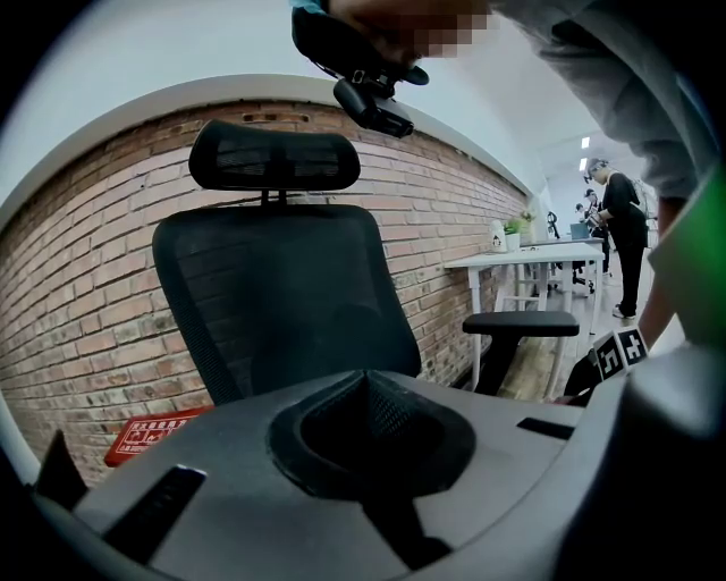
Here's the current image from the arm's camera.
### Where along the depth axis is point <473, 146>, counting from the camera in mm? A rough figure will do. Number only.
1072

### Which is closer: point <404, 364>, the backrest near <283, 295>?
backrest near <283, 295>

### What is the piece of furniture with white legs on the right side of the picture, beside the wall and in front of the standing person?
It is a white table.

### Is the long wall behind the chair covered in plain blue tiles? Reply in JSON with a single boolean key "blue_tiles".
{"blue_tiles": false}

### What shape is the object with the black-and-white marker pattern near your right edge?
Cube-shaped

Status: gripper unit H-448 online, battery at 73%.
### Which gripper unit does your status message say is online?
The status message says gripper unit H-448 is online.

